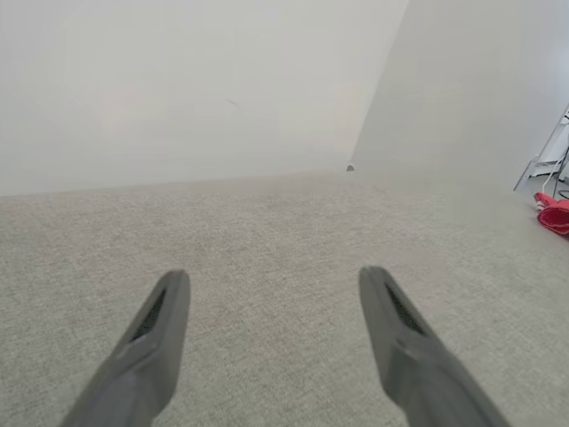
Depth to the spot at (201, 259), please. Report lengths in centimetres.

23.4 centimetres

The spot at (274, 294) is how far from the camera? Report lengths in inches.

8.7 inches

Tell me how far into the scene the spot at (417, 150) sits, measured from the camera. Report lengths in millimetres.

963 millimetres

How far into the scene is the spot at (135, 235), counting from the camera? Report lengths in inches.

9.5 inches

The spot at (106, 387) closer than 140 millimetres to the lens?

yes

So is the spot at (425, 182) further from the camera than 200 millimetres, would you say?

yes

